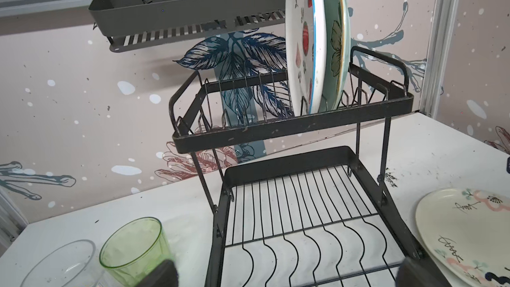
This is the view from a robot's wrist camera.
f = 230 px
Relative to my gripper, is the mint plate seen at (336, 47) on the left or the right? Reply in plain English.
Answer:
Right, I think.
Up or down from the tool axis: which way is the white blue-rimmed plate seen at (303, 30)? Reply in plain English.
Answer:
Shift up.
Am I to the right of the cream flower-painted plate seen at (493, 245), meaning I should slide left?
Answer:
nope
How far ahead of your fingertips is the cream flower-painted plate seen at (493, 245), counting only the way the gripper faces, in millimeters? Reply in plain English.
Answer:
172 millimetres or so.
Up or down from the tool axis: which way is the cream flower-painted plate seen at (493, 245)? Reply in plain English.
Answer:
Shift down.
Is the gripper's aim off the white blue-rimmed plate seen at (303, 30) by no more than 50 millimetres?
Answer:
nope
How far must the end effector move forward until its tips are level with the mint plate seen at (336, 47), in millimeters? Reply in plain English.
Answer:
Still 178 millimetres.
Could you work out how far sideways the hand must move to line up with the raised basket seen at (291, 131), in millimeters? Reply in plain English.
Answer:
10 millimetres right.
